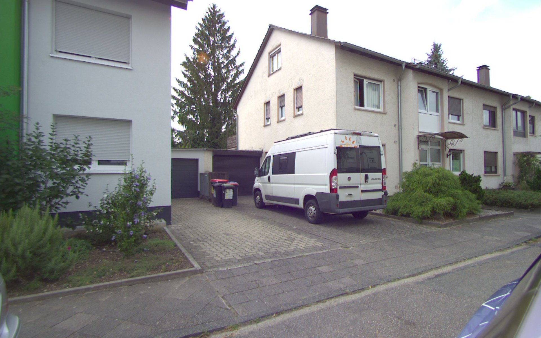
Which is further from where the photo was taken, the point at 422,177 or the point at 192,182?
the point at 192,182

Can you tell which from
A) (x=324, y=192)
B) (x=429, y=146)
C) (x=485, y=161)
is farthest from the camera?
(x=485, y=161)

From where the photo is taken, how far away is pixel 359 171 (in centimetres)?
741

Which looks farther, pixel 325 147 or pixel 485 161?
pixel 485 161

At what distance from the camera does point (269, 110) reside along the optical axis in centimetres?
1596

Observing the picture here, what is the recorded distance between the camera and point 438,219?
7735 mm

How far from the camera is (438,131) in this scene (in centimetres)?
1190

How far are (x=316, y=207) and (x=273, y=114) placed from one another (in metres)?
8.59

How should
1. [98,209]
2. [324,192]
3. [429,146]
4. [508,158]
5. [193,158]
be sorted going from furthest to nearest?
[508,158] → [193,158] → [429,146] → [324,192] → [98,209]

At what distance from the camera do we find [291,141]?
353 inches

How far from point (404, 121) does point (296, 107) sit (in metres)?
4.94

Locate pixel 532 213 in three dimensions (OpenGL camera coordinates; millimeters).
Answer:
(8950, -1554, -9436)

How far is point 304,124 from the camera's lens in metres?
12.9

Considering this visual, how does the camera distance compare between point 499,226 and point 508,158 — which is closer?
point 499,226

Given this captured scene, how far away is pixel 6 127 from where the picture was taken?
15.5 feet

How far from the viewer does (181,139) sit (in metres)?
30.0

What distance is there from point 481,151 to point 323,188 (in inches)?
555

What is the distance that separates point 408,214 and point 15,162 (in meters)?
9.40

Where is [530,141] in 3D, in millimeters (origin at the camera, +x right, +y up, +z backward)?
(17418, 1543, -18481)

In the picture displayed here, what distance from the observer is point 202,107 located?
89.7ft

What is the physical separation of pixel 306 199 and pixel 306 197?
0.30 ft

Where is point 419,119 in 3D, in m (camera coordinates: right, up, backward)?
(6.76, 1.98, -12.38)

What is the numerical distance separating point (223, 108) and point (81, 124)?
77.9 ft
